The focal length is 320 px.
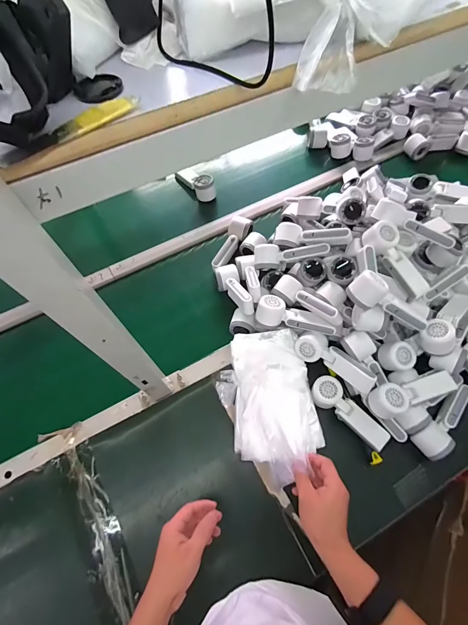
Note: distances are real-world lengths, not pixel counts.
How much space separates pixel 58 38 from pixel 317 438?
63.9 centimetres

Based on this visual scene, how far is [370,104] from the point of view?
1048 mm

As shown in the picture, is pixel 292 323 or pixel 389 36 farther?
pixel 292 323

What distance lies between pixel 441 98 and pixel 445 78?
6.9cm

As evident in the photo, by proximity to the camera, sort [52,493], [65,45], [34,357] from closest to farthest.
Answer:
1. [65,45]
2. [52,493]
3. [34,357]

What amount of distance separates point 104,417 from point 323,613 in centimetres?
50.8

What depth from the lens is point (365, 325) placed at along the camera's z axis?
627 mm

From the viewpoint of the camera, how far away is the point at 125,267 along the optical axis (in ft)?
2.766

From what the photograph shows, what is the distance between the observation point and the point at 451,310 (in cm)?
63.8

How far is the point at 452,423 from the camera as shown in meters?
0.619

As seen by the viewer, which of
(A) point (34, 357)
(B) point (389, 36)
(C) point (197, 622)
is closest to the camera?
(B) point (389, 36)

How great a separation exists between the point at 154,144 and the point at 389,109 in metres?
0.766

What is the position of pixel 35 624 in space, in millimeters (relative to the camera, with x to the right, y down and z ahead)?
(-332, 521, 533)

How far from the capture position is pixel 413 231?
0.653m

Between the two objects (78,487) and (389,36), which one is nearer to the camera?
(389,36)

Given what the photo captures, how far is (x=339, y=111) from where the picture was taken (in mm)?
1053

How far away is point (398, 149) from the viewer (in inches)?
39.75

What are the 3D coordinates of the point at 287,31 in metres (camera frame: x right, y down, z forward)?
(0.045, -0.236, 0.268)

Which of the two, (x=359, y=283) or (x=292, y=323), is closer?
(x=359, y=283)

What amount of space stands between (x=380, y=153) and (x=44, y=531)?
1.306 metres

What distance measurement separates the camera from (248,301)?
68.7cm

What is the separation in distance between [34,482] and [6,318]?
38.5 cm

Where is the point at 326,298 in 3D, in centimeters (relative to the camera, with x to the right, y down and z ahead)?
(19.4, -2.9, 66.9)
